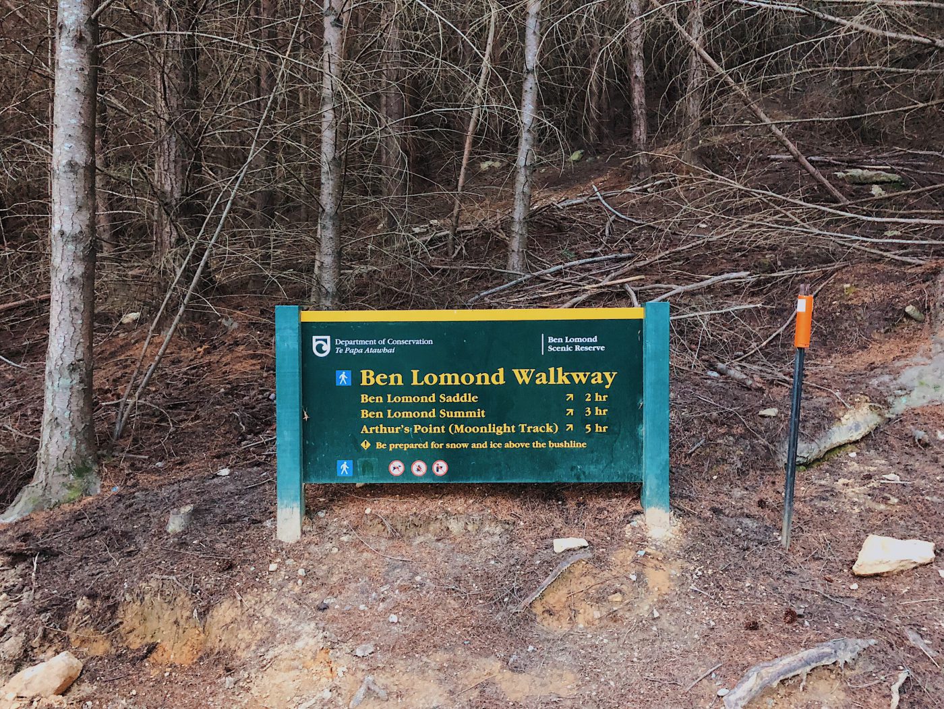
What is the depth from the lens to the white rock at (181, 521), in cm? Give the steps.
Edge pixels: (193, 505), (168, 533)
Physical size across the view ~ 24.2 cm
Size in the image = sqrt((193 - 168)**2 + (533 - 505)**2) = 38 px
Focal length ~ 640 px
Distance = focal length * physical size / size in the image = 640 * 24.2 / 38 = 407.6 cm
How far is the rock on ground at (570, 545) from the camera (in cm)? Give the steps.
Edge pixels: (553, 546), (587, 542)
Physical size across the view ~ 20.7 cm
Size in the image = sqrt((587 - 553)**2 + (546 - 542)**2) = 34 px
Distance = focal length * physical size / size in the image = 640 * 20.7 / 34 = 389.6 cm
